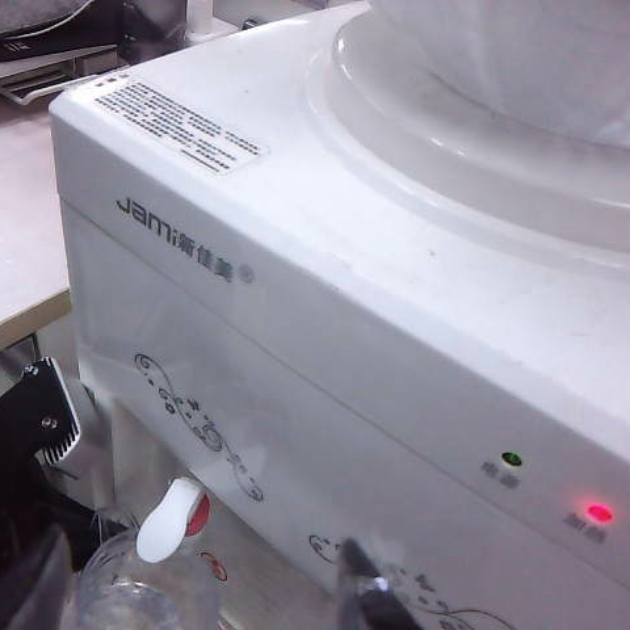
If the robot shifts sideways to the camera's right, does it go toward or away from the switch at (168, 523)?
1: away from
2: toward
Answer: 1
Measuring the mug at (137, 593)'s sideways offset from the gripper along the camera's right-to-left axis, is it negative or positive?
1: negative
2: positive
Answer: 2
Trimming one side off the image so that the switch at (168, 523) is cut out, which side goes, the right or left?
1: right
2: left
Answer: 2
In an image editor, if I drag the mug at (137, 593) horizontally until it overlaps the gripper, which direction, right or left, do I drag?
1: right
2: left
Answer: 1
